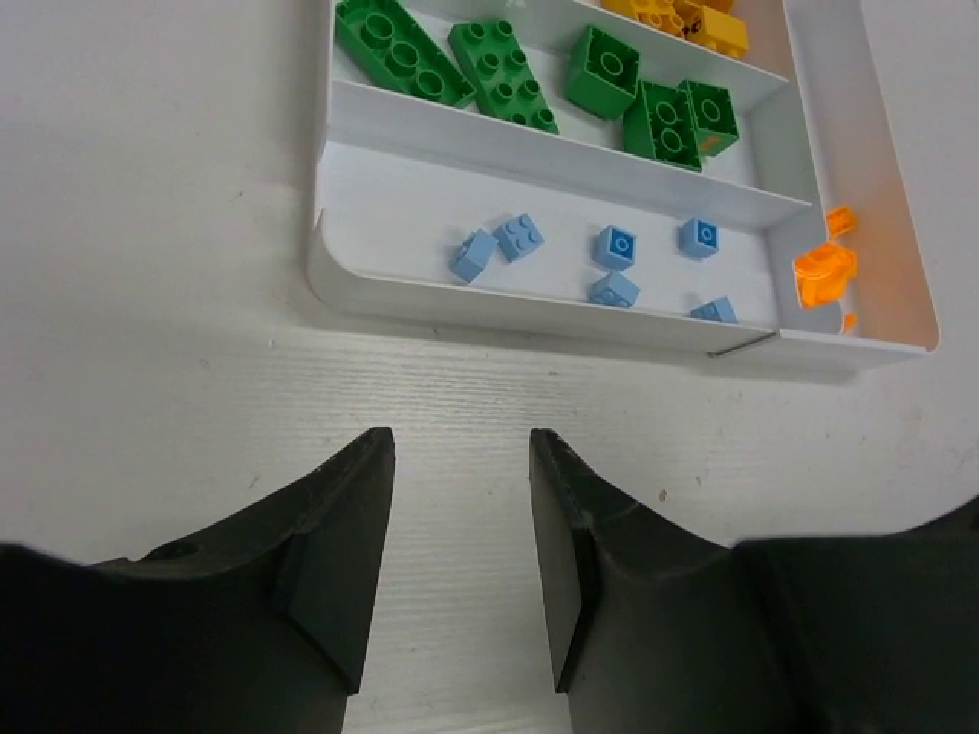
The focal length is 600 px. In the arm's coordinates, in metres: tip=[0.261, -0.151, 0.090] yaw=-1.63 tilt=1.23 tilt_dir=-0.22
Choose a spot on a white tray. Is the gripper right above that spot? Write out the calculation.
White tray: at (413, 172)
Going straight down, the gripper lands at: (383, 481)
Offset right in the image ≈ 0.004 m
Offset up in the image ≈ 0.132 m
Image right, in the arm's axes = (cos(yaw), sin(yaw)) = (cos(-1.63), sin(-1.63)) = (-0.059, -0.998)
Image up, in the arm's axes = (-sin(yaw), cos(yaw)) = (0.998, -0.059)
Move = offset right × image right + offset up × image up = 0.004 × (-0.059, -0.998) + 0.132 × (0.998, -0.059) = (0.132, -0.012) m
New position = tip + move = (0.261, -0.151) + (0.132, -0.012) = (0.393, -0.163) m
Distance to move = √(0.132² + (-0.012)²) = 0.133 m
Lined up (within 0.02 m)? 0.133 ≥ 0.02, so no
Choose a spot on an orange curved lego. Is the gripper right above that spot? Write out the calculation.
Orange curved lego: at (823, 271)
Going straight down, the gripper lands at: (383, 481)
Offset right in the image ≈ 0.248 m
Offset up in the image ≈ 0.132 m
Image right, in the arm's axes = (cos(yaw), sin(yaw)) = (cos(-1.63), sin(-1.63)) = (-0.059, -0.998)
Image up, in the arm's axes = (-sin(yaw), cos(yaw)) = (0.998, -0.059)
Move = offset right × image right + offset up × image up = 0.248 × (-0.059, -0.998) + 0.132 × (0.998, -0.059) = (0.117, -0.255) m
New position = tip + move = (0.261, -0.151) + (0.117, -0.255) = (0.378, -0.406) m
Distance to move = √(0.117² + (-0.255)²) = 0.281 m
Lined up (within 0.02 m)? 0.281 ≥ 0.02, so no
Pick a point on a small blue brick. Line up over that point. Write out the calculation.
Small blue brick: at (617, 291)
Going straight down, the gripper lands at: (383, 481)
Offset right in the image ≈ 0.097 m
Offset up in the image ≈ 0.088 m
Image right, in the arm's axes = (cos(yaw), sin(yaw)) = (cos(-1.63), sin(-1.63)) = (-0.059, -0.998)
Image up, in the arm's axes = (-sin(yaw), cos(yaw)) = (0.998, -0.059)
Move = offset right × image right + offset up × image up = 0.097 × (-0.059, -0.998) + 0.088 × (0.998, -0.059) = (0.082, -0.102) m
New position = tip + move = (0.261, -0.151) + (0.082, -0.102) = (0.343, -0.253) m
Distance to move = √(0.082² + (-0.102)²) = 0.131 m
Lined up before the move (within 0.02 m)? 0.131 ≥ 0.02, so no
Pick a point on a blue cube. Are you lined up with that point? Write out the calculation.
Blue cube: at (614, 253)
Going straight down, the gripper lands at: (383, 481)
Offset right in the image ≈ 0.102 m
Offset up in the image ≈ 0.112 m
Image right, in the arm's axes = (cos(yaw), sin(yaw)) = (cos(-1.63), sin(-1.63)) = (-0.059, -0.998)
Image up, in the arm's axes = (-sin(yaw), cos(yaw)) = (0.998, -0.059)
Move = offset right × image right + offset up × image up = 0.102 × (-0.059, -0.998) + 0.112 × (0.998, -0.059) = (0.106, -0.108) m
New position = tip + move = (0.261, -0.151) + (0.106, -0.108) = (0.367, -0.259) m
Distance to move = √(0.106² + (-0.108)²) = 0.151 m
Lined up (within 0.02 m)? 0.151 ≥ 0.02, so no
